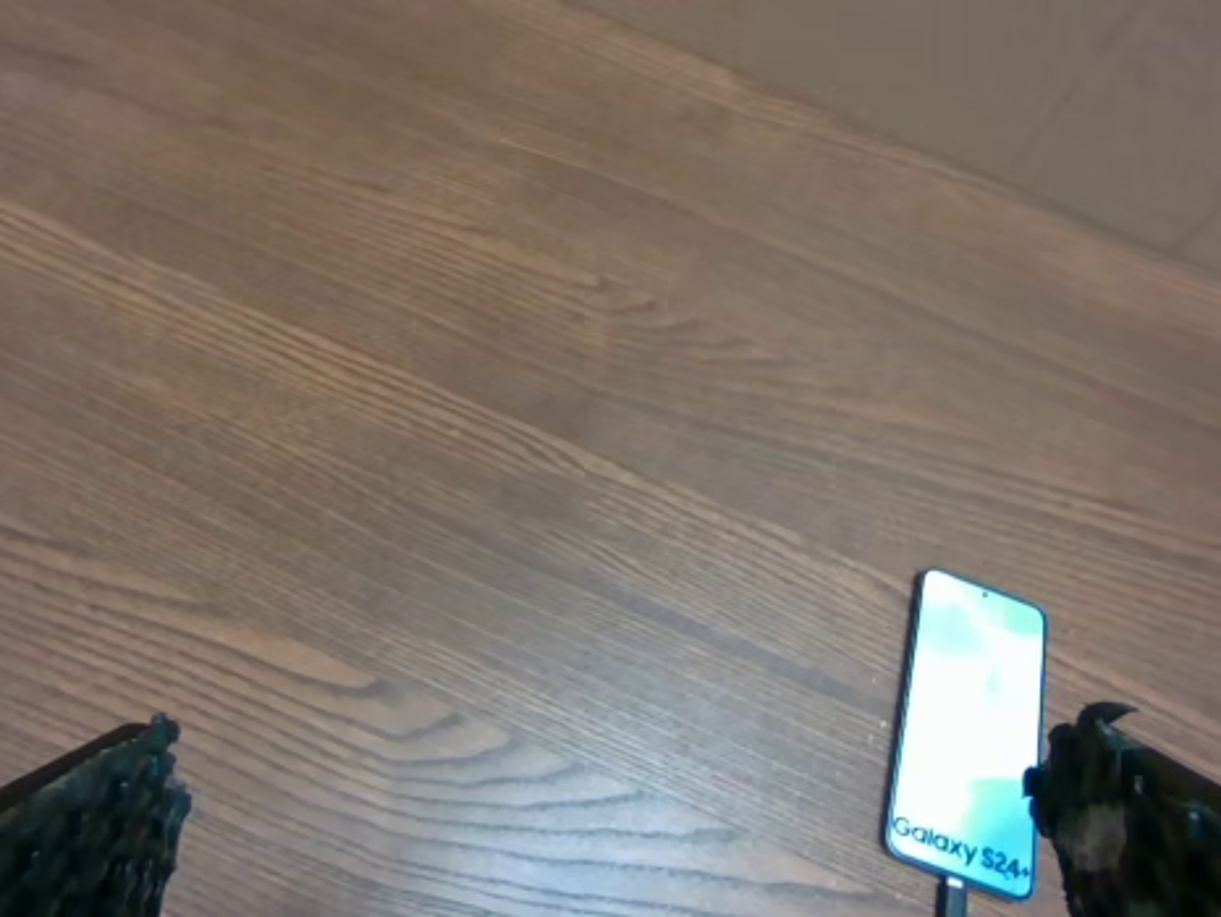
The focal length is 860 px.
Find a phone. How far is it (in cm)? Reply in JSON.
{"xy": [970, 711], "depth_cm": 44.3}
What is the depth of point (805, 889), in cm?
39.2
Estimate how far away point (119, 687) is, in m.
0.378
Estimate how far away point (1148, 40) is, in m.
0.557
